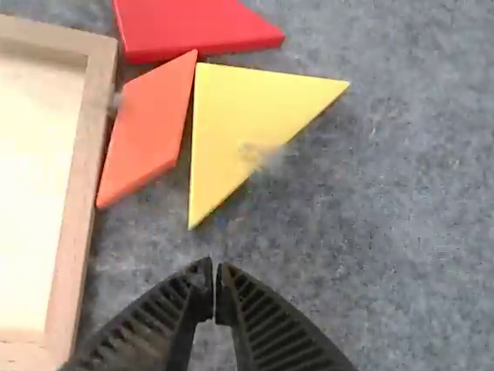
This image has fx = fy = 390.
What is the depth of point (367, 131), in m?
0.176
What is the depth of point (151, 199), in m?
0.153
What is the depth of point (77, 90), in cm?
14.7
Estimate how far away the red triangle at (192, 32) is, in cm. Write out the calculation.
True size: about 6.8 cm
Edges: (119, 32), (281, 32)
Size in pixels = 281 - 119 = 162 px
Distance = focal length * true size / size in pixels = 390 * 6.8 / 162 = 16.4 cm
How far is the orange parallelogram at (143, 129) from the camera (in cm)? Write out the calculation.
True size: about 2.5 cm
Edges: (114, 122), (181, 138)
Size in pixels = sqrt((181 - 114)^2 + (138 - 122)^2) = 69 px
Distance = focal length * true size / size in pixels = 390 * 2.5 / 69 = 14.1 cm
